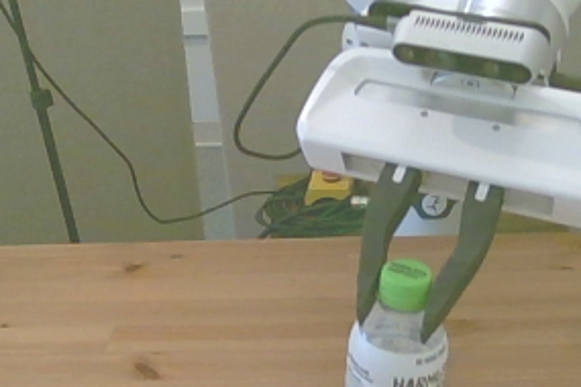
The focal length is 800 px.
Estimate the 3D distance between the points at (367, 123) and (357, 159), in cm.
2.7
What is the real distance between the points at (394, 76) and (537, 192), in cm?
12.2
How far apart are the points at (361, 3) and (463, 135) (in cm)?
14.7
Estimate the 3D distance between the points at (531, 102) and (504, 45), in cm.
3.8
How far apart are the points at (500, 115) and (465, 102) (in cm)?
2.3
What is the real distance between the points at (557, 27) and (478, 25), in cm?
5.4
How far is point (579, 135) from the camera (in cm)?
47.1
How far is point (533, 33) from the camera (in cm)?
48.5
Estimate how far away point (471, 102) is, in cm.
49.6
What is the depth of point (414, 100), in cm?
50.5
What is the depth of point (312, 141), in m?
0.506
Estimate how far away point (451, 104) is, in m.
0.498
